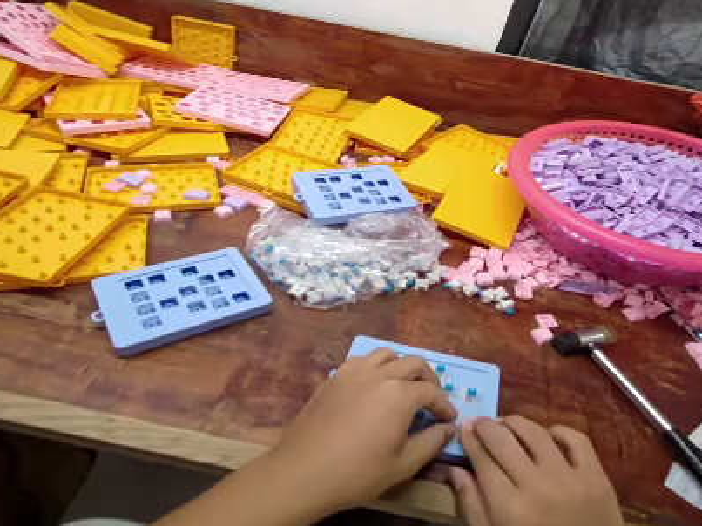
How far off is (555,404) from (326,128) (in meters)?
0.551

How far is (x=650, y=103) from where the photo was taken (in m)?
0.761

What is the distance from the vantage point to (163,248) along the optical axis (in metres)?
0.607

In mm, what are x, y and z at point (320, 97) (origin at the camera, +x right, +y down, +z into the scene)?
(-52, -354, 856)

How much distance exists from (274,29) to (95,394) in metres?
0.691

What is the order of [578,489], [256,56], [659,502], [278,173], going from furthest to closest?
[256,56] → [278,173] → [659,502] → [578,489]

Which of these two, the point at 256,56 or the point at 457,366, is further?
the point at 256,56

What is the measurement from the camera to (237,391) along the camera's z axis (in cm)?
49.5

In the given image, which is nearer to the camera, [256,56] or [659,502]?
[659,502]

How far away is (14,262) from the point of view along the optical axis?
0.553 meters

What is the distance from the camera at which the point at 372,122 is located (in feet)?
2.580

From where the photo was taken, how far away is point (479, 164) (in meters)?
0.737

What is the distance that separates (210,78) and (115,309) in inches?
20.94

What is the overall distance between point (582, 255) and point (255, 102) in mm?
546

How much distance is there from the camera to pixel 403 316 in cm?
56.7

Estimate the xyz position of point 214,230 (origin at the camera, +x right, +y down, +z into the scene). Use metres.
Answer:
(-0.148, -0.052, 0.638)

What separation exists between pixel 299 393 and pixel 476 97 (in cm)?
63.0

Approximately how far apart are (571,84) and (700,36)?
0.273 m

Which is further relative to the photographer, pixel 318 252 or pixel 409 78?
pixel 409 78

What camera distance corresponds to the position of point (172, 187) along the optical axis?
2.219ft

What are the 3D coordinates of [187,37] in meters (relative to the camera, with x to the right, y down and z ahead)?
(-0.274, -0.488, 0.853)

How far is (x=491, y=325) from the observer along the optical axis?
56.7cm

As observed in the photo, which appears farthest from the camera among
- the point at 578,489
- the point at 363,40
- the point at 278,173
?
the point at 363,40
